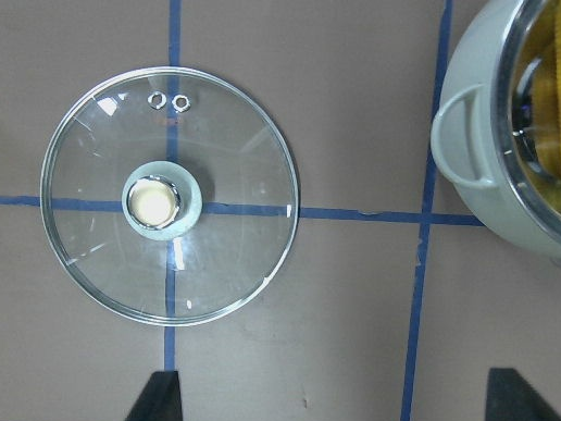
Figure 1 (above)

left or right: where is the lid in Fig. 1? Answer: Left.
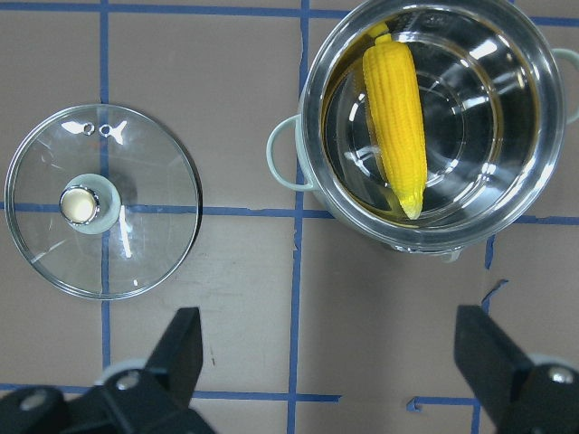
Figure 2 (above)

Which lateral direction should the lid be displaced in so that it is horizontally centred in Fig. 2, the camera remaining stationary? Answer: Right.
